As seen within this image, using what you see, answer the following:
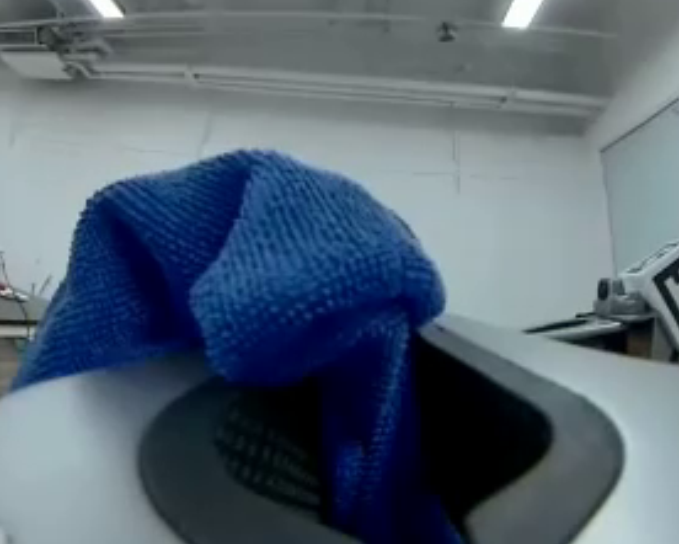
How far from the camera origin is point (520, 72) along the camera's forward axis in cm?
293.5

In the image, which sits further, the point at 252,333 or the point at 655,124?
the point at 655,124

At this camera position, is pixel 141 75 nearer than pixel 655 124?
No

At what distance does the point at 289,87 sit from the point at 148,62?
1.43 metres

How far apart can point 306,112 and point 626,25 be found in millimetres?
3073

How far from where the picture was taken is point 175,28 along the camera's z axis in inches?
114.36

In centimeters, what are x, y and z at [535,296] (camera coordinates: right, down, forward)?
(165.4, 29.2, 305.9)

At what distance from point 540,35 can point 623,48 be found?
76.8cm

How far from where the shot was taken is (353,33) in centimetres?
305.8

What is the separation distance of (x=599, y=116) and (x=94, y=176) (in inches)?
197.93

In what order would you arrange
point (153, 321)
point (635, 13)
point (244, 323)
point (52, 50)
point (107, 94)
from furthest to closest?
point (107, 94), point (52, 50), point (635, 13), point (153, 321), point (244, 323)

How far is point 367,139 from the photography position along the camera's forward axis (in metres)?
3.27

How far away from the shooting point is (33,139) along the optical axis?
135.75 inches

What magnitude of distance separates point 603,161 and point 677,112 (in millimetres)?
986

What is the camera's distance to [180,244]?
0.09 metres

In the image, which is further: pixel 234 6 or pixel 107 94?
pixel 107 94

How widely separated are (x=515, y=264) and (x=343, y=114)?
2.11 metres

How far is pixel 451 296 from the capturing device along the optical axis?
123.24 inches

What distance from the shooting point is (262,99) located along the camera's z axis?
10.990 ft

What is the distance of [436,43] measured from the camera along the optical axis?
301.7 centimetres

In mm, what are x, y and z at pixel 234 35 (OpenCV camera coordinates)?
(-1129, -2305, 3158)

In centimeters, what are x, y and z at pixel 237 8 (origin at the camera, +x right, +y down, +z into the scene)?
(-112.9, -260.0, 307.1)

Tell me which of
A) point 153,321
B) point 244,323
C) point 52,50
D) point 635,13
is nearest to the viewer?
point 244,323
